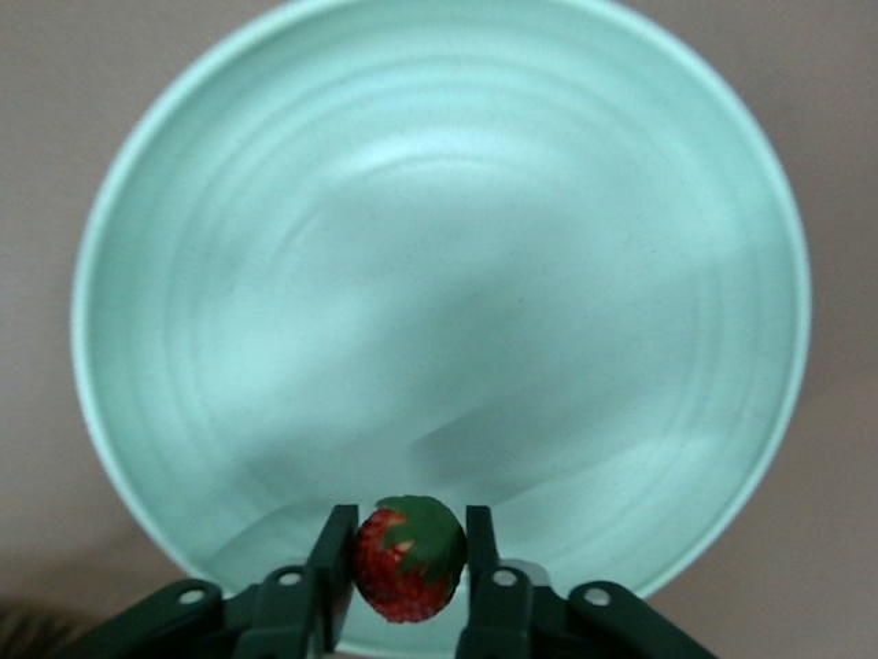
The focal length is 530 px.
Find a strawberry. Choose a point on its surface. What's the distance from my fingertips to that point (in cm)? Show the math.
Where the fingertips would meet: pixel (409, 536), depth ≈ 16.4 cm
Strawberry: pixel (408, 563), depth ≈ 13.2 cm
Forward = object depth - fingertip depth = 13.2 - 16.4 = -3.2 cm
Right of the fingertips ≈ 0.2 cm
Down from the fingertips ≈ -0.5 cm
Distance = √(forward² + right² + down²) = √((-3.2)² + 0.2² + (-0.5)²) = 3.2 cm
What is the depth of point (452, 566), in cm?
13.9
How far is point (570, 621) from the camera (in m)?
0.108
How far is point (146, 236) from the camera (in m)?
0.133
